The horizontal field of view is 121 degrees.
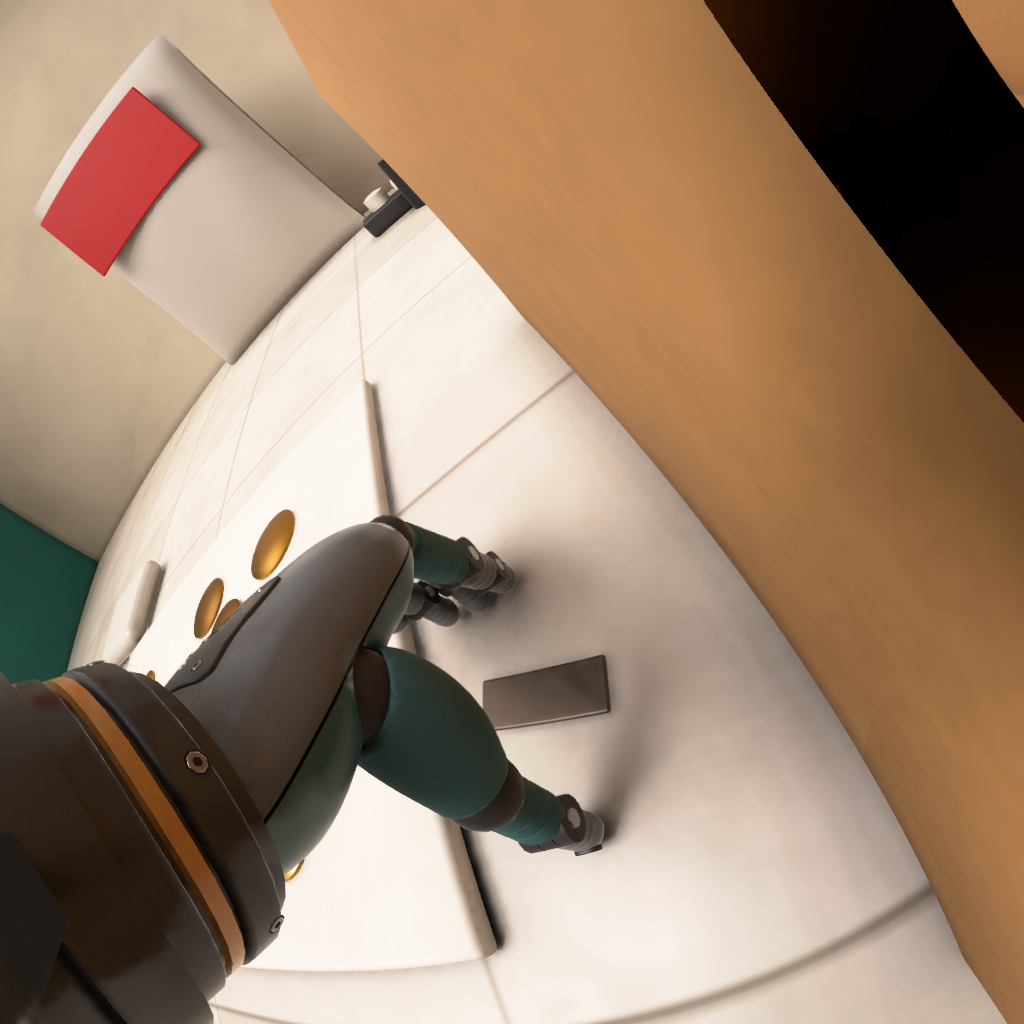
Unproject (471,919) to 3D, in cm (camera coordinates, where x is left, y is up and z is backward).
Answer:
(1.6, -15.8, -14.0)

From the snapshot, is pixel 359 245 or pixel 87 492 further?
pixel 87 492

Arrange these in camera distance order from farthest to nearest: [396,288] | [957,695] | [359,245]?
[359,245] → [396,288] → [957,695]

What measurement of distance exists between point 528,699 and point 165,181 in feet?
4.491

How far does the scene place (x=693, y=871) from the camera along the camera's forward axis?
0.398ft

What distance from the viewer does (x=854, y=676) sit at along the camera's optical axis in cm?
6.3

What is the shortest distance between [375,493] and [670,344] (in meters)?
0.293

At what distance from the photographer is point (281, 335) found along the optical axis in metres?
0.972

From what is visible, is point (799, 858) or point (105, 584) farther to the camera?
point (105, 584)

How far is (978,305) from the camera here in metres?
0.013

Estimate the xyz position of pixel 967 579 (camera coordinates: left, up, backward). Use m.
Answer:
(-0.025, -0.004, -0.018)

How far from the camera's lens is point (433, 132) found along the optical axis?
0.063 metres

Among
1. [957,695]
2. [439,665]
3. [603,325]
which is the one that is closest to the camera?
[957,695]

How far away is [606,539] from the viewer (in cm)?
21.0

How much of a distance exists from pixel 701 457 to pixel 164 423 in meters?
2.099

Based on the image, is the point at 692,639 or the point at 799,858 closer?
the point at 799,858

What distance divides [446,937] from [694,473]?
7.59 inches

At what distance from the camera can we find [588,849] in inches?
5.29

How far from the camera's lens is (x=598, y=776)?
15.9cm

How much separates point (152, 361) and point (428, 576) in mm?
1904

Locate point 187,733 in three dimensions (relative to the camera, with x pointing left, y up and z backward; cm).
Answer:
(4.6, -3.1, -5.3)

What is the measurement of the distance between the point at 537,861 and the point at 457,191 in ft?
0.724

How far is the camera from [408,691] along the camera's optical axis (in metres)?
0.091
